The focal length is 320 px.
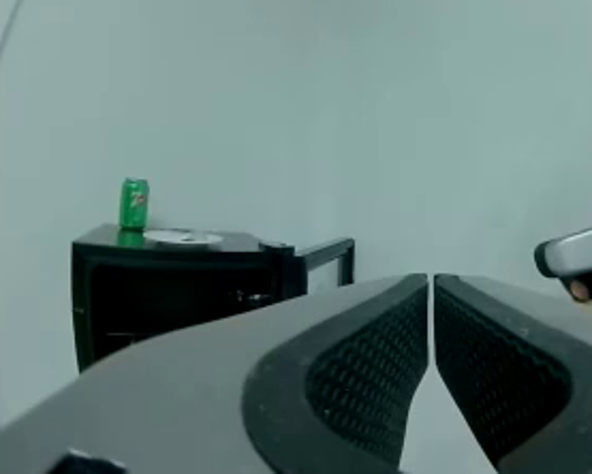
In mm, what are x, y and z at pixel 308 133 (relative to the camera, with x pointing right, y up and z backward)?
(32, 346, -1090)

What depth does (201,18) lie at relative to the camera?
0.901m

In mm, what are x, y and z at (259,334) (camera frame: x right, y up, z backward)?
(-9, -24, -88)

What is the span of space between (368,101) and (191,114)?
1.762 ft

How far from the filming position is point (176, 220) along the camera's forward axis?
99.4 cm

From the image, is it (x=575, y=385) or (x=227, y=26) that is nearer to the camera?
(x=575, y=385)

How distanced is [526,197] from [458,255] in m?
0.222

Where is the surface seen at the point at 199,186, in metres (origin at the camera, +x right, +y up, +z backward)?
(-0.289, 0.139, -1.015)

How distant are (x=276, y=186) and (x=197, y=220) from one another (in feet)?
0.938

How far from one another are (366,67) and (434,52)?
24.5 cm

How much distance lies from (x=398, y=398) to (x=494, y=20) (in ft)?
2.925

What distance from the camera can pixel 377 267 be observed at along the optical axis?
92.5 centimetres

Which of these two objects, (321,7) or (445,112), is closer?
(445,112)

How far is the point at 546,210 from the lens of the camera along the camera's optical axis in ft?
1.844

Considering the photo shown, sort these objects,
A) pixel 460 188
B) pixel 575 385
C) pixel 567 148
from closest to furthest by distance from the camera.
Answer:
pixel 575 385
pixel 567 148
pixel 460 188

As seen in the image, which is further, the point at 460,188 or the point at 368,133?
the point at 368,133

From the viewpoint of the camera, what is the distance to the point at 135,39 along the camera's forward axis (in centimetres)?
82.4

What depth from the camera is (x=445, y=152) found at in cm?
73.6

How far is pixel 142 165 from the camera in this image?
36.12 inches

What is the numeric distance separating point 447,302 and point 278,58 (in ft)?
3.837

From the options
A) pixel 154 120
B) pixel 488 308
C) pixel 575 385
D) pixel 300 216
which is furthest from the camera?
pixel 300 216

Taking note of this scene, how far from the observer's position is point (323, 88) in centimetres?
104.0

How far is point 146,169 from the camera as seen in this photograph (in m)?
0.925
